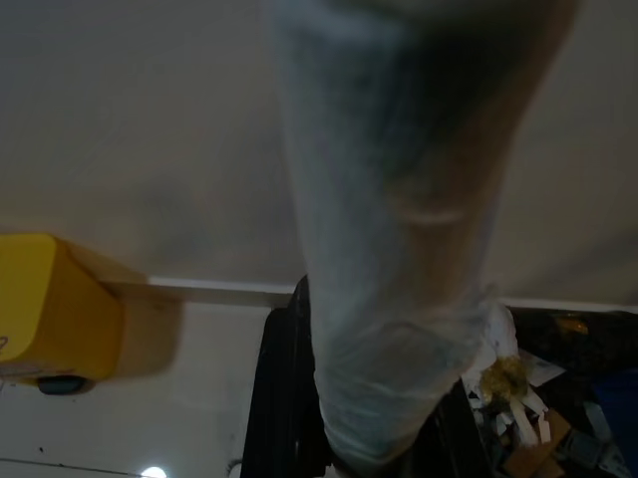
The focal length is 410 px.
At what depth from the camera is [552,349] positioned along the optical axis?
0.699 metres

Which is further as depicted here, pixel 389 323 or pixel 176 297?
pixel 176 297

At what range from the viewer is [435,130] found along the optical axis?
0.047 m

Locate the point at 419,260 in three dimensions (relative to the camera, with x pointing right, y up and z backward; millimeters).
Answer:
(12, -3, -53)

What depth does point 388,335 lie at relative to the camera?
5.5 cm

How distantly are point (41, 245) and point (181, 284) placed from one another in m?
0.243

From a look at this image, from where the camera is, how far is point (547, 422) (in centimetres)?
65.8

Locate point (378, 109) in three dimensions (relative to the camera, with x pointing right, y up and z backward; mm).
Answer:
(6, 15, -47)

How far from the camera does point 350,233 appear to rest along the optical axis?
2.13 inches

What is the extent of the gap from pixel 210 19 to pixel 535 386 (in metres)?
0.716

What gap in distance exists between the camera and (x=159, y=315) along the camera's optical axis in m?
0.861

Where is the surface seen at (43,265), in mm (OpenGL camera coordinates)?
(-445, -46, -640)

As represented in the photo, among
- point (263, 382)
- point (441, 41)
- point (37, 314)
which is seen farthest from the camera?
point (37, 314)

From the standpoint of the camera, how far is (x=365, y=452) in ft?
0.210

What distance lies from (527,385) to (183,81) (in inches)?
26.40

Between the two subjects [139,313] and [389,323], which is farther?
[139,313]

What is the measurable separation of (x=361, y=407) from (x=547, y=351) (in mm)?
766

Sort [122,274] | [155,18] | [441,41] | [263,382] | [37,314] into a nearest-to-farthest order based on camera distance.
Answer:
[441,41] → [263,382] → [155,18] → [37,314] → [122,274]

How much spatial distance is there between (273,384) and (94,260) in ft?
2.624

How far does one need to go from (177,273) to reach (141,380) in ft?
0.777

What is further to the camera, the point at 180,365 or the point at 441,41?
the point at 180,365

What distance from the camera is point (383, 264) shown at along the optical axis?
0.174 feet

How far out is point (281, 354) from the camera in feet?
0.237
